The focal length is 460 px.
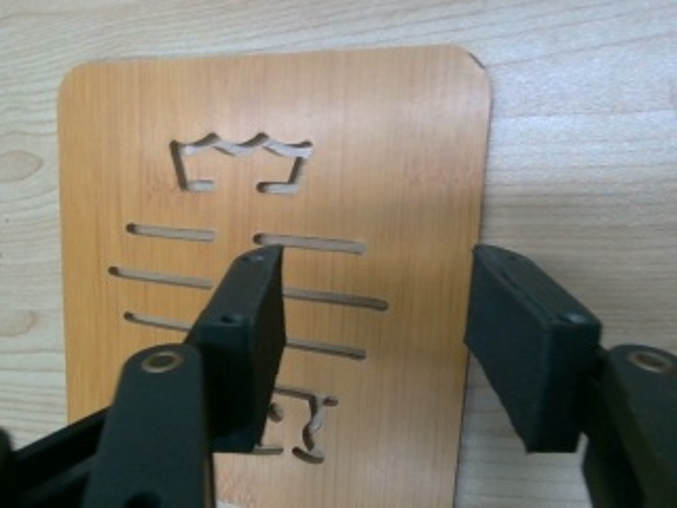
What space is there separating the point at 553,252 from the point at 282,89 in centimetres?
8.6

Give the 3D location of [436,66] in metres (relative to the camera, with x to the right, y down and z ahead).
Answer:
(0.025, -0.048, 0.117)

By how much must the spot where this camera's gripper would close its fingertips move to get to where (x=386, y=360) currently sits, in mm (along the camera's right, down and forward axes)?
(4, 24, 19)

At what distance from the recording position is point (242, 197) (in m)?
0.140

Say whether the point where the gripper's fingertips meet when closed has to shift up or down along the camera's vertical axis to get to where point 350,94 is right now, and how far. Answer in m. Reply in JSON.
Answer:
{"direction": "up", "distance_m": 0.050}

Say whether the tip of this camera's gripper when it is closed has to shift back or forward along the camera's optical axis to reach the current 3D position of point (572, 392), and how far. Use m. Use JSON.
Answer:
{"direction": "back", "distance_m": 0.043}

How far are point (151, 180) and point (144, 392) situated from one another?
10.5cm

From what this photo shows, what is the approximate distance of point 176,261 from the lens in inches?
5.94

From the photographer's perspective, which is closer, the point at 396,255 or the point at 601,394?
the point at 601,394

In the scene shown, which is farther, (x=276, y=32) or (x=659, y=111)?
(x=276, y=32)

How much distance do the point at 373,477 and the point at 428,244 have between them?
0.235 ft

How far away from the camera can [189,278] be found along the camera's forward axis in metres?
0.151

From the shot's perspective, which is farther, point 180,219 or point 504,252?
point 180,219

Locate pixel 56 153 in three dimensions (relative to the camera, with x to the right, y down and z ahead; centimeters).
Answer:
(-10.1, -3.6, 16.3)

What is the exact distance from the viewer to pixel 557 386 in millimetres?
69

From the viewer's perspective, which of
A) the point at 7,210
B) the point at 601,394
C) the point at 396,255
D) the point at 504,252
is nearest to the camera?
the point at 601,394

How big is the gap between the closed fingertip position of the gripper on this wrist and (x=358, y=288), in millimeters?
20

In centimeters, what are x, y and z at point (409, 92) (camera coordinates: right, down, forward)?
(1.9, -4.2, 12.0)

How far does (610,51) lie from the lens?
0.345ft

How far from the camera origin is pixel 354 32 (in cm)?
12.4

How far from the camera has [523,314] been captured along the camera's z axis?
7.3 centimetres

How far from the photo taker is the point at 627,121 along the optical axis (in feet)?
0.347

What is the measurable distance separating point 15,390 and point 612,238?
217 mm

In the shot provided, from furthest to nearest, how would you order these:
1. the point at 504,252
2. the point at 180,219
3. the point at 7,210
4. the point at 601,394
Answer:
the point at 7,210
the point at 180,219
the point at 504,252
the point at 601,394

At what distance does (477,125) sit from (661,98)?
4.0 cm

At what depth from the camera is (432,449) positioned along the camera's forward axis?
12.9 cm

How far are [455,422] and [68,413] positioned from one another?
0.477 feet
